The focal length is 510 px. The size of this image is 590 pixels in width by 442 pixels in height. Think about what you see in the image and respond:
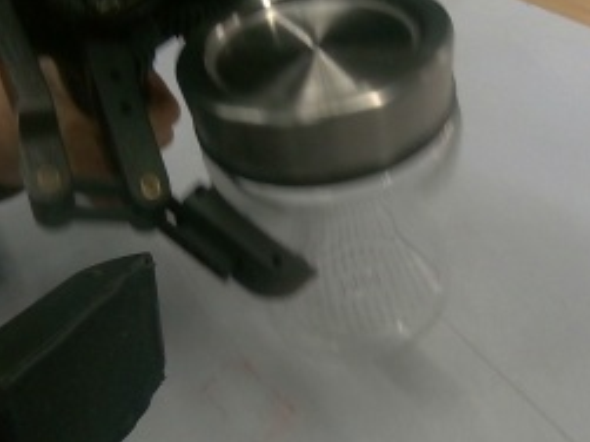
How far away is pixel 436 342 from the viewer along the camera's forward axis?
0.798 feet

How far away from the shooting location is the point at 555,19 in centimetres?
44.1

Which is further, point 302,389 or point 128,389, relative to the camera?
point 302,389

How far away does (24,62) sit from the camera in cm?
13.9

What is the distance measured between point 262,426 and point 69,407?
0.586 ft

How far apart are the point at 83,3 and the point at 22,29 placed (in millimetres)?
17

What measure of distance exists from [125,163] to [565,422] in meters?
0.200

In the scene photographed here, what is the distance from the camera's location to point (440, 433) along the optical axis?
0.697 feet

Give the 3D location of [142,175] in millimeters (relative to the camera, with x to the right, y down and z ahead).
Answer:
(-40, -12, 145)

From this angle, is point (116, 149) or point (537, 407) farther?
point (537, 407)

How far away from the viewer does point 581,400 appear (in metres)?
0.209

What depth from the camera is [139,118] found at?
15.0cm

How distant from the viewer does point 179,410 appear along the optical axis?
0.807 feet

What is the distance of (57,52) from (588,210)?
274 millimetres

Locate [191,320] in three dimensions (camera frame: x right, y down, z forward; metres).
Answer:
(-0.054, 0.054, 0.282)

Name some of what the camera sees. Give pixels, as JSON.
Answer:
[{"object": "brushed steel lid", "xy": [320, 76]}]

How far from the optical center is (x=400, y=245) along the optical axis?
0.291 m
